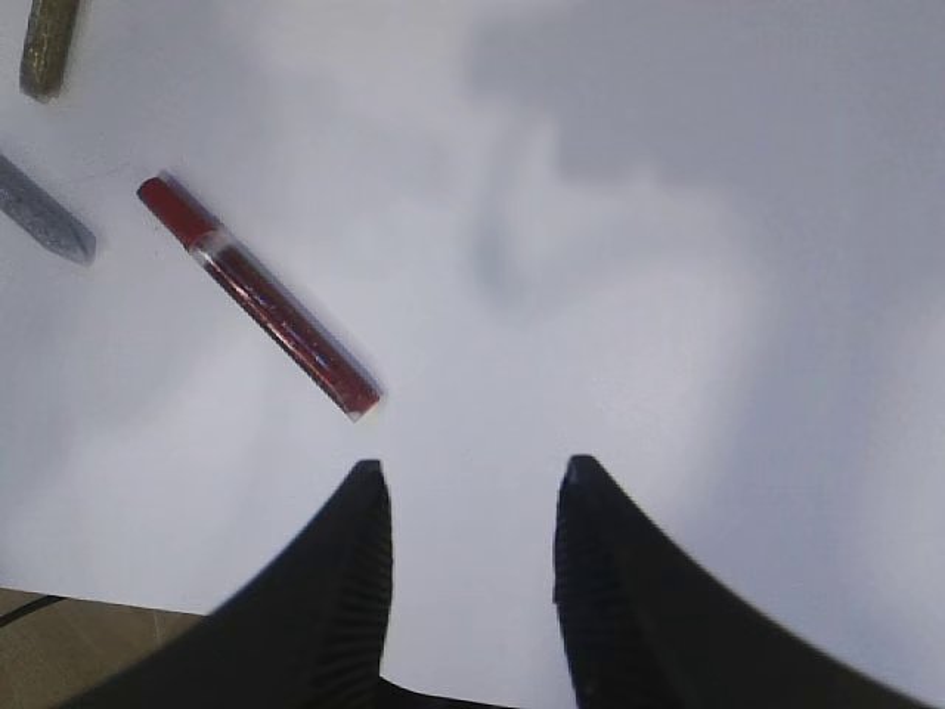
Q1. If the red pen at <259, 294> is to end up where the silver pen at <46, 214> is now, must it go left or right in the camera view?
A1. Left

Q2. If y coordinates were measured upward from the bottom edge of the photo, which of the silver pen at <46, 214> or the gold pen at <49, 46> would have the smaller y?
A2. The silver pen

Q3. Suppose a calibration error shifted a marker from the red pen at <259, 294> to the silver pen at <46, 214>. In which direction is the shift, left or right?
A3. Left

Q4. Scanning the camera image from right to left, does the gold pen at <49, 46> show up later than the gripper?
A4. Yes

